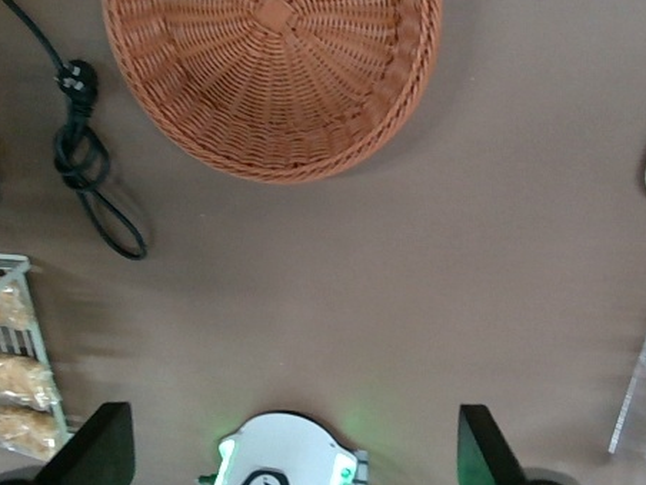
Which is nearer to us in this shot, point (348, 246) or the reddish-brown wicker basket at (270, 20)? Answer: The reddish-brown wicker basket at (270, 20)
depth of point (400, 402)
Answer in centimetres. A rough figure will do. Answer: 69 cm
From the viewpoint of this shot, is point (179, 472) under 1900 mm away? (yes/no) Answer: Yes
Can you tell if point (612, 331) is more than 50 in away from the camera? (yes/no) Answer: No
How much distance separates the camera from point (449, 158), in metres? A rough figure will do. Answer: 0.54 m
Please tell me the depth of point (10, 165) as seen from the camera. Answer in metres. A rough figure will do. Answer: 0.64 m
